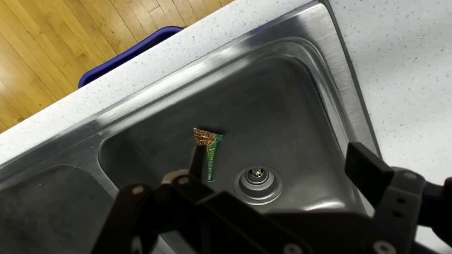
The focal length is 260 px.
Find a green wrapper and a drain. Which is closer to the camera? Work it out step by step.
Green wrapper: pixel (207, 138), depth ~ 51.9 cm
Drain: pixel (258, 180), depth ~ 59.8 cm
Compare the depths: 51.9 < 59.8
Closer: green wrapper
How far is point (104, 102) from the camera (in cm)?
36.7
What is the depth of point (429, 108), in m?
0.359
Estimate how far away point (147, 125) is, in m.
0.520
